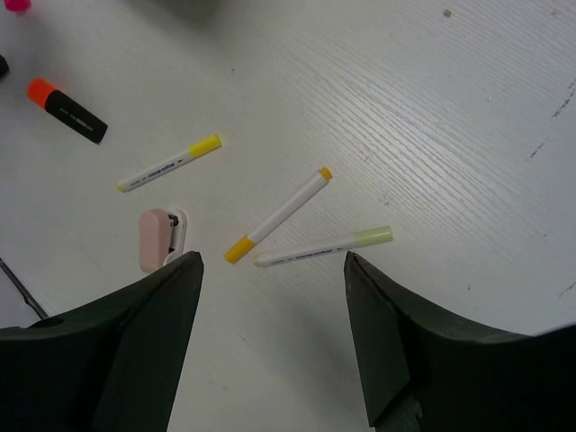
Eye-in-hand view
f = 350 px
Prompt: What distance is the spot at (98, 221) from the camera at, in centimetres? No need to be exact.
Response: 38 centimetres

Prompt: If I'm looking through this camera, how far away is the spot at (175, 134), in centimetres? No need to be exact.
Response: 35 centimetres

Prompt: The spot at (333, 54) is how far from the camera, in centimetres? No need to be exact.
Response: 30 centimetres

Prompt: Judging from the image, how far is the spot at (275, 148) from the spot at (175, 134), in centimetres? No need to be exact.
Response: 11 centimetres

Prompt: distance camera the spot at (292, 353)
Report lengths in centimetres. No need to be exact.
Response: 31 centimetres

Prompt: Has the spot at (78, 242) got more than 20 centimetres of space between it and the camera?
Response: yes

